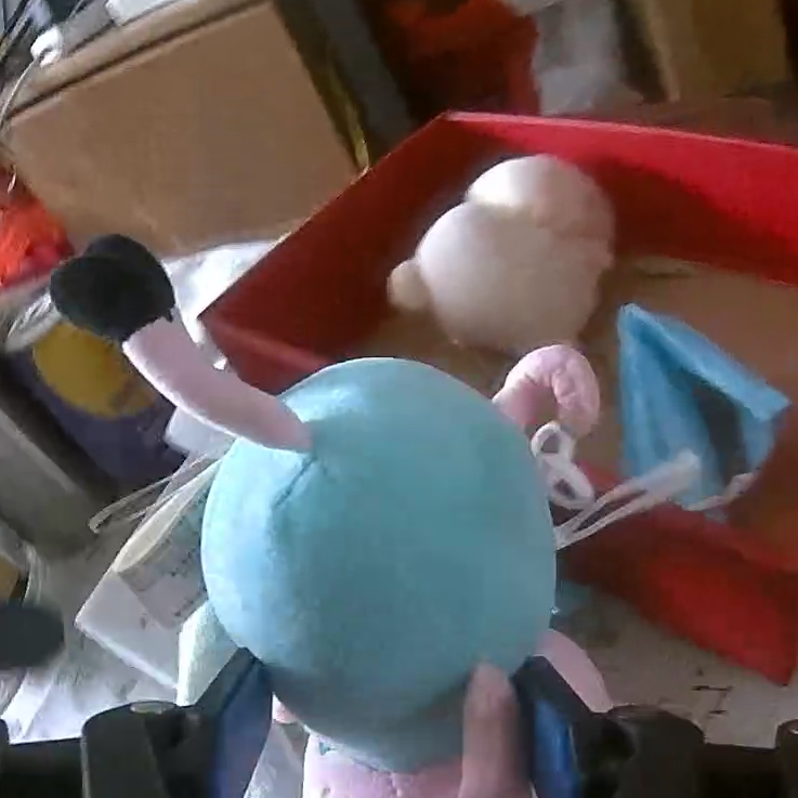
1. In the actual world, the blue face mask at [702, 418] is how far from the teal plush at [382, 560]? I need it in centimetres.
19.7 cm
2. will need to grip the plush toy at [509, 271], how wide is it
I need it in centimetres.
7.7 cm
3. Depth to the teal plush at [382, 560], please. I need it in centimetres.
11.0 cm
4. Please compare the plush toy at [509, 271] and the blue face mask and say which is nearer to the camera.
the blue face mask
